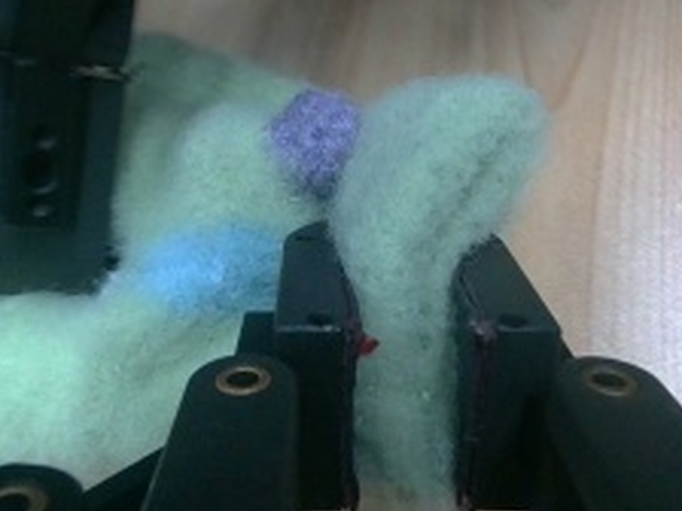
> Let me know whether the pale green fuzzy sock @ (x=141, y=333) is farther from the camera than 3.7 cm.
yes
> Estimate the camera's range to the spot at pixel (x=62, y=13).
around 7.1 cm
> What distance is there between the pale green fuzzy sock @ (x=141, y=333) and the spot at pixel (x=634, y=418)?
around 6.1 cm
> I want to know how far the spot at pixel (x=333, y=217) is from the camera.
around 9.4 cm
> Figure out the depth difference between the spot at pixel (x=4, y=393) and the closer spot at pixel (x=634, y=418)
around 2.1 cm
